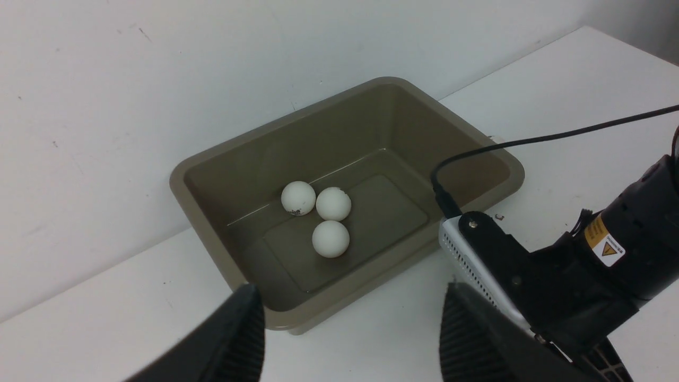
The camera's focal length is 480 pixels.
How far away from the viewer does the bin at (x=371, y=119) sit in centimeters? No need to be exact. 59 cm.
How far away from the viewer does the point at (x=414, y=266) sit in centimeters? No need to be exact. 51 cm.
How far away from the viewer does the point at (x=15, y=297) sit in centimeters? No need to be exact. 47 cm.
How far away from the viewer does the point at (x=149, y=51) sit in centimeters? No need to be exact. 40 cm.
